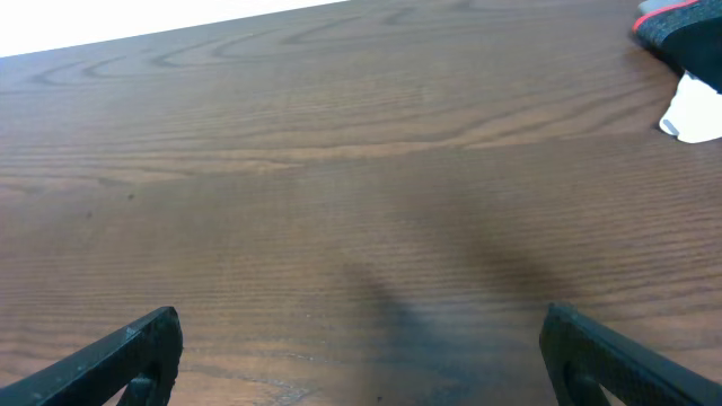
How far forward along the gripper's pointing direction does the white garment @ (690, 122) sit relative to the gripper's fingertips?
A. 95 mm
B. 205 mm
B. 205 mm
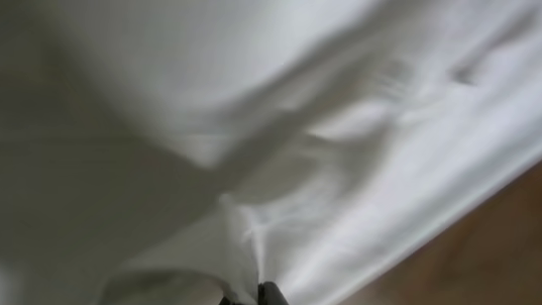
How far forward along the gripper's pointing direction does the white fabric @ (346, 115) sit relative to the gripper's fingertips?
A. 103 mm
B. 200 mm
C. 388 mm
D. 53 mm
D. 53 mm
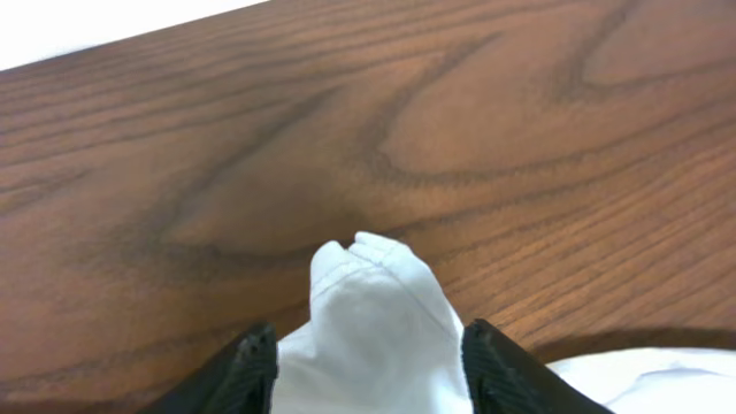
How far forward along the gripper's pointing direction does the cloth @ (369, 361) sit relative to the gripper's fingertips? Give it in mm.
11 mm.
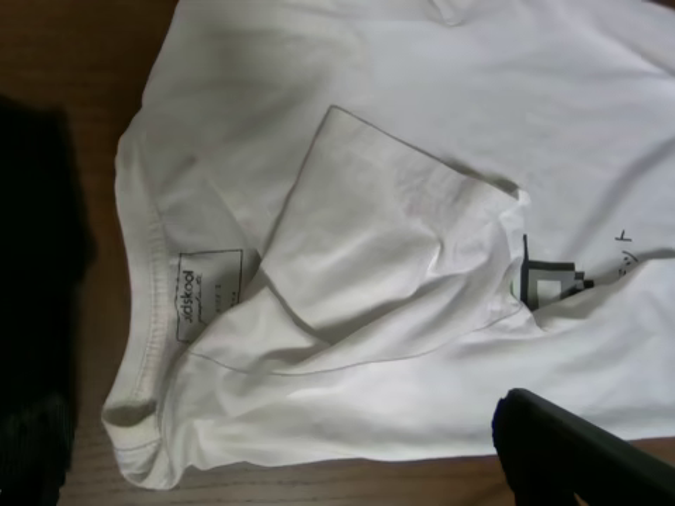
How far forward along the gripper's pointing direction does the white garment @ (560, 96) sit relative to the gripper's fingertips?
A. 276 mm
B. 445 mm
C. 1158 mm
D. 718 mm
A. 276 mm
